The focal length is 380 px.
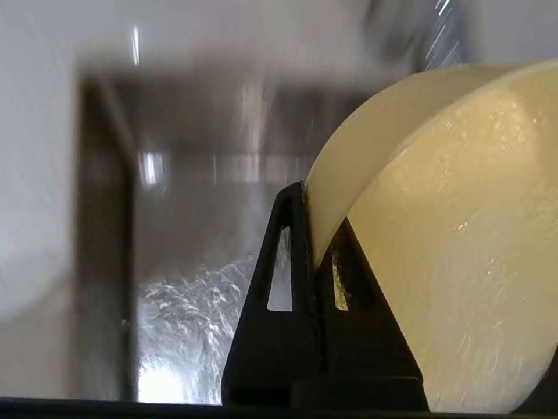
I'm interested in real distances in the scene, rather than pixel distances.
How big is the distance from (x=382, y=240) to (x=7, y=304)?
9.29 inches

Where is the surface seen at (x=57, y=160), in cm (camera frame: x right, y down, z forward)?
(-15.2, -3.4, 25.3)

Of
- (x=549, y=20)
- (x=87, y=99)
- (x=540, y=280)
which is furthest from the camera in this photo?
(x=549, y=20)

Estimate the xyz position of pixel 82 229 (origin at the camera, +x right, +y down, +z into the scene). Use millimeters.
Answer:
(-131, 13, 246)

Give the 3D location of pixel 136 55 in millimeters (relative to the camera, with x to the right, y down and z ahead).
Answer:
(-104, -112, 273)

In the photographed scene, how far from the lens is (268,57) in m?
0.305

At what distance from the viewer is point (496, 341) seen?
0.150 meters

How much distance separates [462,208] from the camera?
15.4 centimetres

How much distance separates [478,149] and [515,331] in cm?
7.2

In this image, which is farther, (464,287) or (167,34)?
(167,34)

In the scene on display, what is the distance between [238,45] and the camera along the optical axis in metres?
0.298

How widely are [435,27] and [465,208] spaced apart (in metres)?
0.274

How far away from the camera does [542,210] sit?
0.147 m

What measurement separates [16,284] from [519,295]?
28.0cm

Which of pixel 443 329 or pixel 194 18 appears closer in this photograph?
pixel 443 329

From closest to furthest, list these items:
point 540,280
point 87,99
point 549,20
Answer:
point 540,280 → point 87,99 → point 549,20

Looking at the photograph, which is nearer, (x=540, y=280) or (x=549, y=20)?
(x=540, y=280)

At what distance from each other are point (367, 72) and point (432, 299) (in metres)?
0.234

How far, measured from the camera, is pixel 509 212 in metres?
0.151

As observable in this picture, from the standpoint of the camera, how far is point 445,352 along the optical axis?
0.150 meters

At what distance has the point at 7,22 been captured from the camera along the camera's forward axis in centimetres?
25.7

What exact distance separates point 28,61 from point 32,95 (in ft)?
0.080

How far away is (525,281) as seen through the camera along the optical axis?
0.493ft
